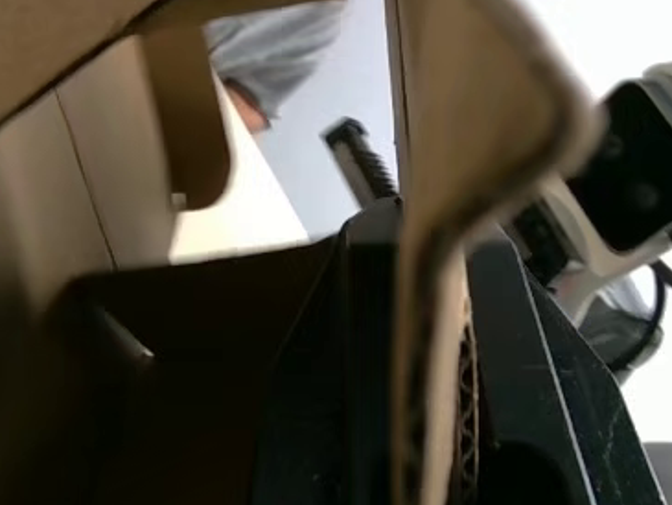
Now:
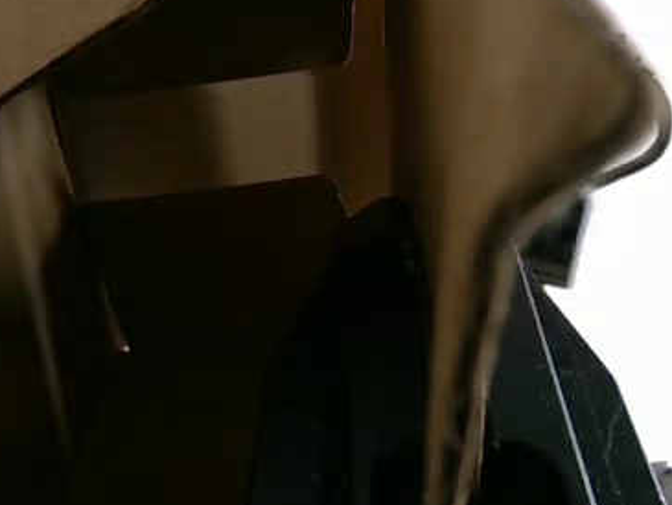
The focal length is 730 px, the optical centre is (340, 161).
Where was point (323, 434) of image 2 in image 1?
on the gripper
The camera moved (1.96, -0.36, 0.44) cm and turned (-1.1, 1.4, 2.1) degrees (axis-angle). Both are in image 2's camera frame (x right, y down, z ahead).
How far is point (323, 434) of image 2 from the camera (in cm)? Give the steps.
Match in image 1: it moves with the camera, so can't triangulate
Depth by eye ≈ 6.1 cm
